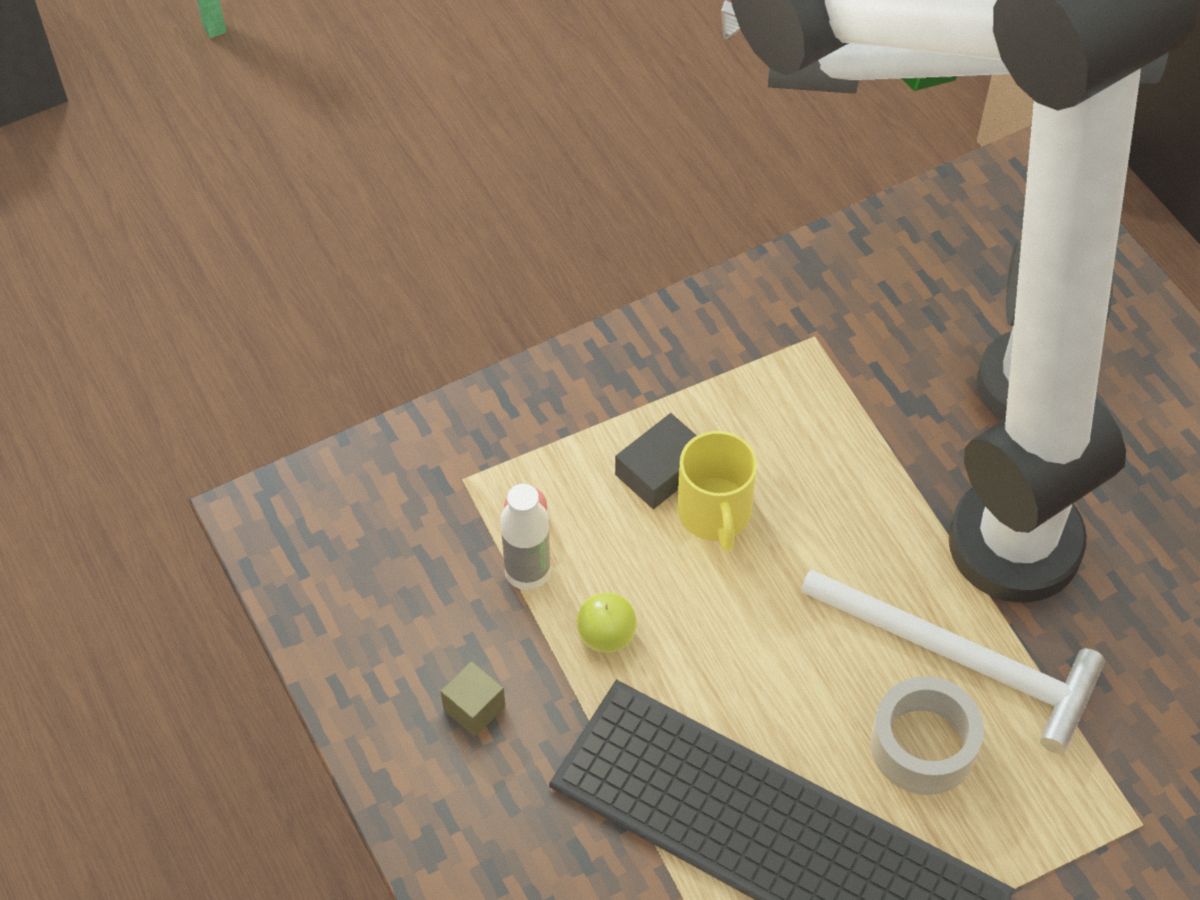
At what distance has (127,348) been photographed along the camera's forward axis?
10.289ft

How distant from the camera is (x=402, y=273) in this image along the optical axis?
321.5 cm

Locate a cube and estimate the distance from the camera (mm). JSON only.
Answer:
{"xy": [473, 698], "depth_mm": 1960}

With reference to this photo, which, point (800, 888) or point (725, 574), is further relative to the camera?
point (725, 574)

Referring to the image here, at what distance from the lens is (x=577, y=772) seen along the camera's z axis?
1.943m

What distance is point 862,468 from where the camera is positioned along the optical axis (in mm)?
2152

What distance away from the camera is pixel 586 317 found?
3.166 m

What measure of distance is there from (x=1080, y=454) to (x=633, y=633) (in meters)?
0.472

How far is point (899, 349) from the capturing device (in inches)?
88.21

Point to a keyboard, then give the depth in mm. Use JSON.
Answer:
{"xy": [748, 813], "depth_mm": 1919}

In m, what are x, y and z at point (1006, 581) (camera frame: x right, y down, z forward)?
(0.414, 0.134, 2.036)

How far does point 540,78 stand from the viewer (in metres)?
3.444

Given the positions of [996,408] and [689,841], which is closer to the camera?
[689,841]

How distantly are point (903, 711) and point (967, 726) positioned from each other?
72mm

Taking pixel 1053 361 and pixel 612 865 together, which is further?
pixel 612 865

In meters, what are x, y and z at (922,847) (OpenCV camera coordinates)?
(0.307, 0.378, 1.903)

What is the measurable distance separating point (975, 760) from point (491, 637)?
49.9 cm

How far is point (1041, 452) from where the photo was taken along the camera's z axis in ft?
6.198

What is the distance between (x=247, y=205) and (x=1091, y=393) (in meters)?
1.813
